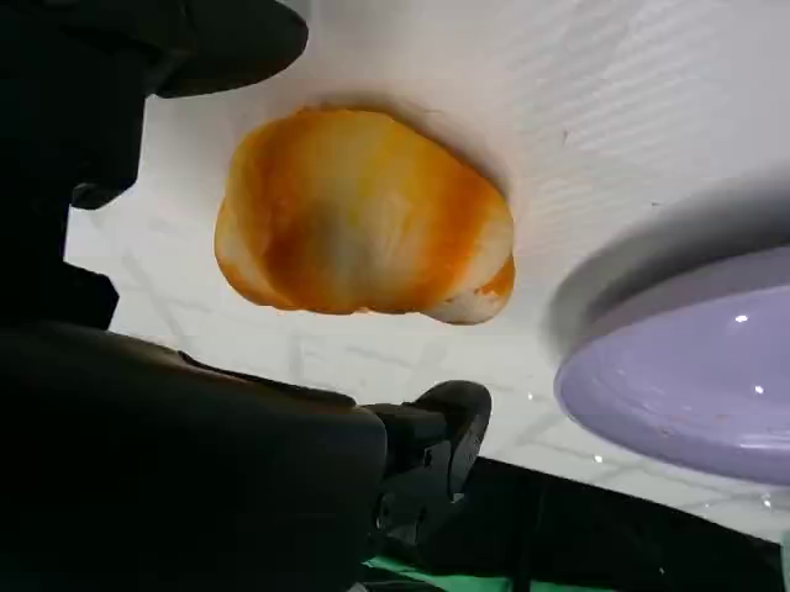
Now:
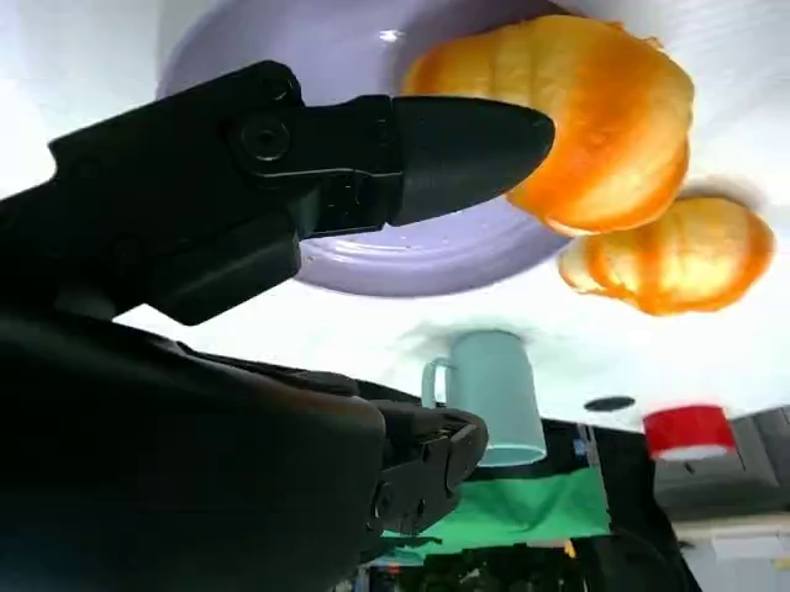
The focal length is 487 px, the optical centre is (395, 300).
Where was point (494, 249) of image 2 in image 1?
out of view
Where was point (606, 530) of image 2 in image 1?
out of view
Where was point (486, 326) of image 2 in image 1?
out of view
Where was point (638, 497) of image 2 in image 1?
out of view
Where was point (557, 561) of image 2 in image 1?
out of view
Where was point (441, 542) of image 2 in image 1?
out of view
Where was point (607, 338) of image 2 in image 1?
out of view
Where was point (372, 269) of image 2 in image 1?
[749, 448]
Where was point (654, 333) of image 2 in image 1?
out of view
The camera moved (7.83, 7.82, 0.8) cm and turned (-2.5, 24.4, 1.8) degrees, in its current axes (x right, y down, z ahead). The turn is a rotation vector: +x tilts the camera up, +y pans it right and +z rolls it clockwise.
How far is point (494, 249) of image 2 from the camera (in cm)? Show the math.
In image 1: out of view, so can't triangulate
Estimated depth ≈ 28.0 cm
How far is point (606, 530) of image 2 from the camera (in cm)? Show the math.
In image 1: out of view, so can't triangulate
Estimated depth ≈ 94.7 cm
